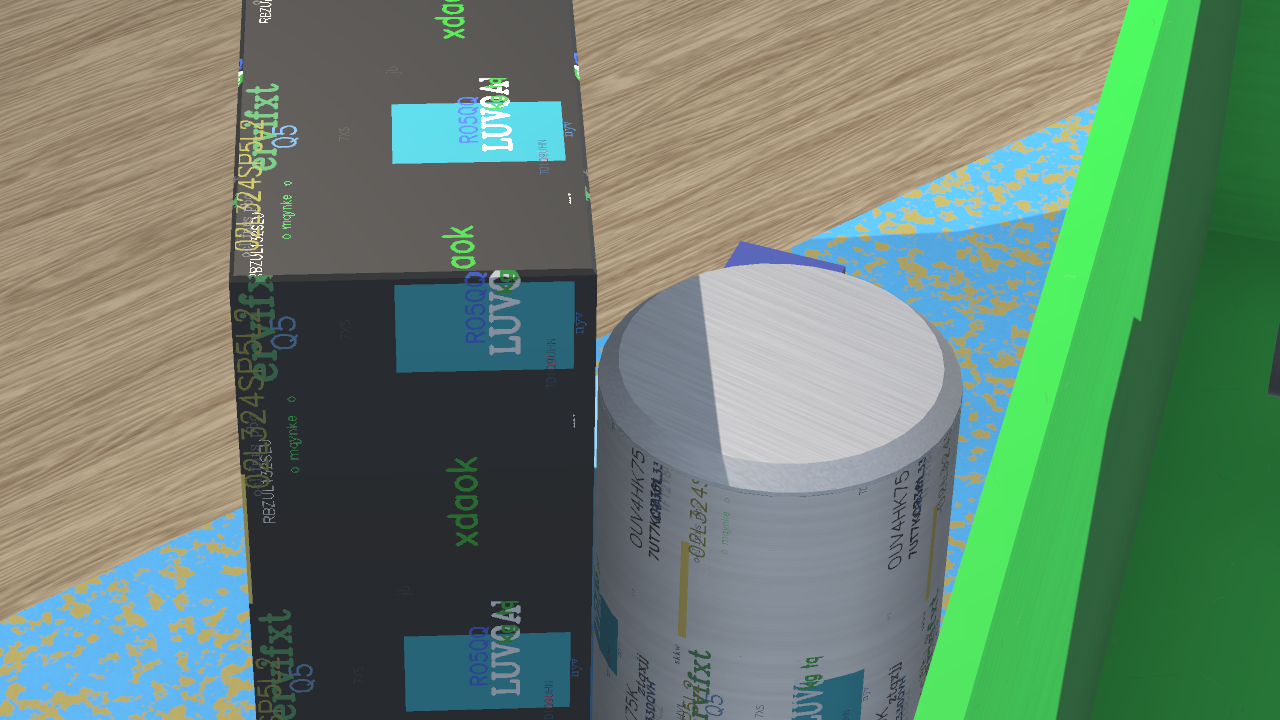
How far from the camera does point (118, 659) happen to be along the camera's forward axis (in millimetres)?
802

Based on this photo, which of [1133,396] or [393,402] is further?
[1133,396]

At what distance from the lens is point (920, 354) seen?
71.8cm

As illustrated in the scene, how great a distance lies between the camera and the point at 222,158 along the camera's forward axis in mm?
2127

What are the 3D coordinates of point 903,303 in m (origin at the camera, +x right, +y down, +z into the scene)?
(0.054, -0.012, 0.731)

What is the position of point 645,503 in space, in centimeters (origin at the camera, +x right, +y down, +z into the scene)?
(0.1, 2.9, 70.6)

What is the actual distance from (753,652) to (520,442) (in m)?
0.14

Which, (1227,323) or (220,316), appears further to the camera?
(220,316)

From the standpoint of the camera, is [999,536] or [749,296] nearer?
[999,536]

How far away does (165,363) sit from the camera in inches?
77.48

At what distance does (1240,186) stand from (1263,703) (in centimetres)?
18.2

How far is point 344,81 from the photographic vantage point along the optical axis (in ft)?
2.02

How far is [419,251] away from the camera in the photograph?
577 millimetres

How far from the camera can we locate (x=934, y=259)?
0.93 meters

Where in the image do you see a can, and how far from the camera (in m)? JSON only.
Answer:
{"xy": [771, 500], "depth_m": 0.690}

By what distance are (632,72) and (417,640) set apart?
5.272 feet

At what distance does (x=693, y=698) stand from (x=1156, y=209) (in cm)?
13.8

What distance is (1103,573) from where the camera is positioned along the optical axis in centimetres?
74.0
